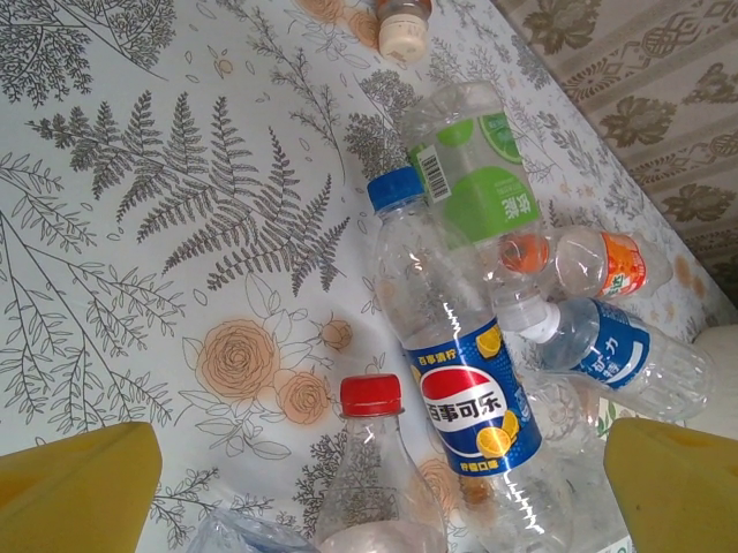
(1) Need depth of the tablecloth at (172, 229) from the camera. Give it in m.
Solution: Close to 0.216 m.
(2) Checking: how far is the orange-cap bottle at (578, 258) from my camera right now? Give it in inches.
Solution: Close to 13.1 in.
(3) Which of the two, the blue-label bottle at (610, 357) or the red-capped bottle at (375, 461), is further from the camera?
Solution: Farther: the blue-label bottle
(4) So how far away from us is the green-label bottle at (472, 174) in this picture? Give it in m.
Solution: It's roughly 0.271 m from the lens.
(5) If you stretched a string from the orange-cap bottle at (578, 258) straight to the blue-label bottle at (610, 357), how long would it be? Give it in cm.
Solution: I get 7.5 cm.
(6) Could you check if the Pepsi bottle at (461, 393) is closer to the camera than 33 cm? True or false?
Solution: true
